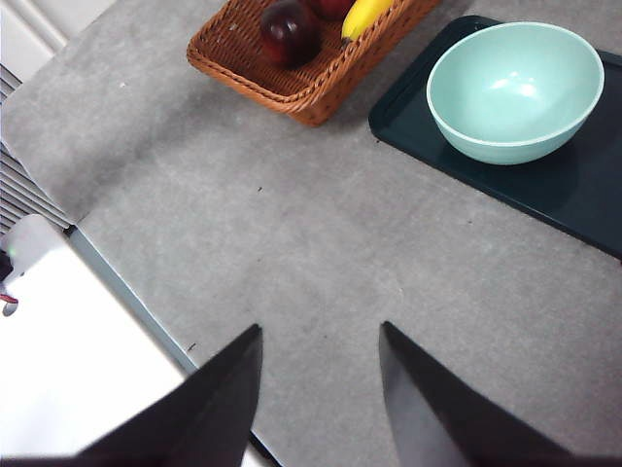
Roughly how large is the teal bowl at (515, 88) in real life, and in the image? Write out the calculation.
Physical size ≈ 12.1 cm
Edge pixels: (439, 129), (595, 51)
Apparent size = √((595 - 439)² + (129 - 51)²) = 174 px
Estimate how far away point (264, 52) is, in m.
0.506
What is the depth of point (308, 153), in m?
0.429
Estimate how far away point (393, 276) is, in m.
0.342
